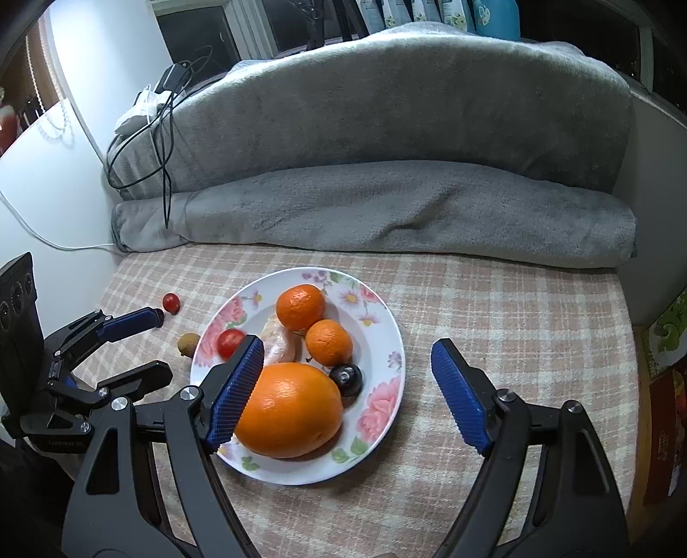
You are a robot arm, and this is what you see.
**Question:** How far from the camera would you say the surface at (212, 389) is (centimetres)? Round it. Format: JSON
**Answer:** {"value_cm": 8}

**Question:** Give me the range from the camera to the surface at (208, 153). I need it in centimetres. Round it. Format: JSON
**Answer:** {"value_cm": 30}

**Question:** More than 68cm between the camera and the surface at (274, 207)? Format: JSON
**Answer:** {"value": false}

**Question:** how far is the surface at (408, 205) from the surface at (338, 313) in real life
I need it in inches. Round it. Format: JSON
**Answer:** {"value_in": 5}

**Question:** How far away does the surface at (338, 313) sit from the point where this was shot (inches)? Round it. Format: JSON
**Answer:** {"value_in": 9}

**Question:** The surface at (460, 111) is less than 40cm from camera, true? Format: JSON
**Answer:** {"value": true}

